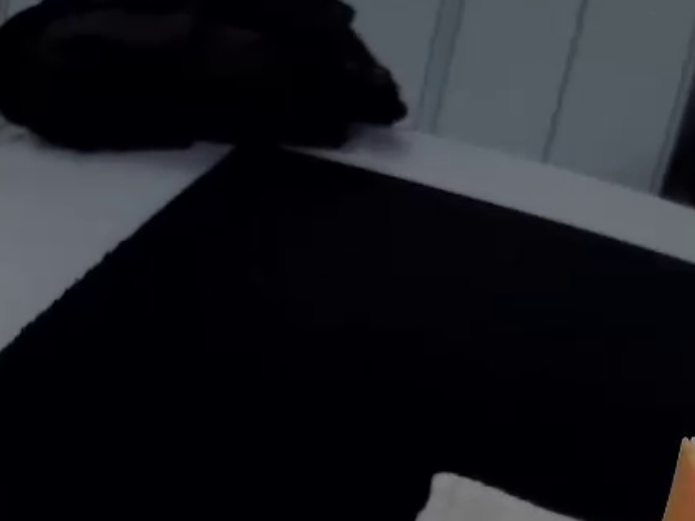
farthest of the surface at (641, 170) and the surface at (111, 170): The surface at (641, 170).
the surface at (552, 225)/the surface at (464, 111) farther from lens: The surface at (464, 111).
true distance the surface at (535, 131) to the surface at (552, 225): 2.72 m.
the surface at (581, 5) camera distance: 3.23 m.
